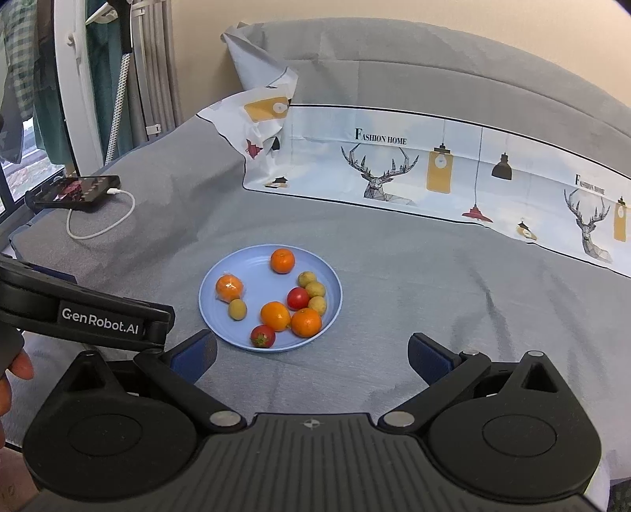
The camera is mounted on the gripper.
If x increases rightward in the image, is the image x of the phone at x=84, y=194 minus the image x of the tomato at x=264, y=336 positive or negative?
negative
Packing a shelf left to right in the order shown in the photo, does the phone at x=84, y=194 go in before or after the tomato at x=264, y=336?
before
